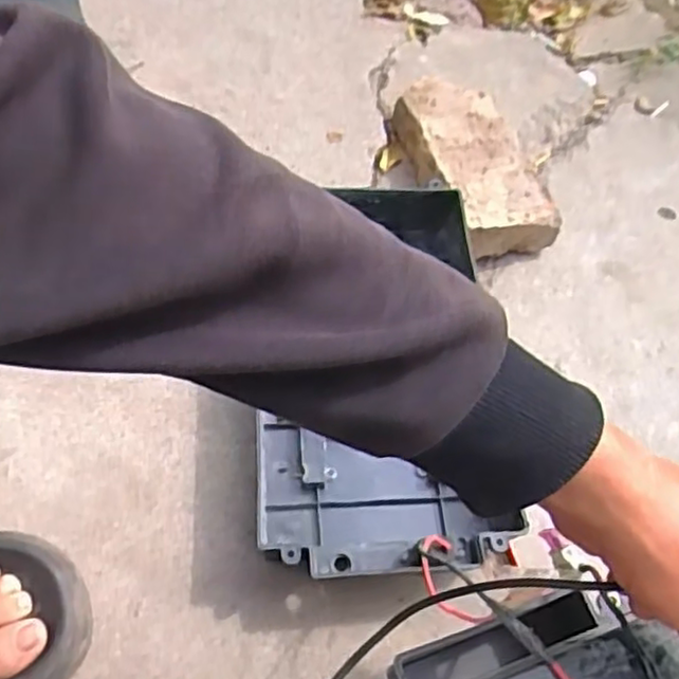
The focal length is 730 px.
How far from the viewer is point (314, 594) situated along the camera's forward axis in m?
0.54

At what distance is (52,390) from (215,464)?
0.16m

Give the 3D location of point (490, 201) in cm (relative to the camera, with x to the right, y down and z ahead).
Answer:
(14.5, -13.3, 69.9)

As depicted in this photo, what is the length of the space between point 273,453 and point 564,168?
1.562 feet

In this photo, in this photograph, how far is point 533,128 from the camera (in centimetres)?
84.9

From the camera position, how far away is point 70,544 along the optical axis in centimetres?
54.3

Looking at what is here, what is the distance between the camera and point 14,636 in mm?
487

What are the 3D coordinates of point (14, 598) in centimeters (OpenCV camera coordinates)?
(-22.4, 17.8, 50.1)

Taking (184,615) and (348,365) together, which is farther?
(184,615)

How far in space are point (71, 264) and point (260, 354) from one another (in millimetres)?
59

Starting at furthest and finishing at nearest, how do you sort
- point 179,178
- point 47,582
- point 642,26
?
point 642,26
point 47,582
point 179,178

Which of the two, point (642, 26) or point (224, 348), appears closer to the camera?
point (224, 348)

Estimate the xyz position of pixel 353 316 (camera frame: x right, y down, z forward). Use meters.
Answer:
(0.005, -0.007, 0.237)

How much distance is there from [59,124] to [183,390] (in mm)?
439

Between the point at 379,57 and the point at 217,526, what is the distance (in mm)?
563

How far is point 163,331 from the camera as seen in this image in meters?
0.21

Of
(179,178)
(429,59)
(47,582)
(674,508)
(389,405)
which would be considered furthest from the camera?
(429,59)

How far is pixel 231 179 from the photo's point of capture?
8.41 inches

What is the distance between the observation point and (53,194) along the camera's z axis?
0.20 m

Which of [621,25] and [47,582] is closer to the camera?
[47,582]

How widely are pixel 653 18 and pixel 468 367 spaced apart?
39.16 inches

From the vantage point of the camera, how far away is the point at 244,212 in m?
0.21

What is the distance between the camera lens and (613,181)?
80.0 cm
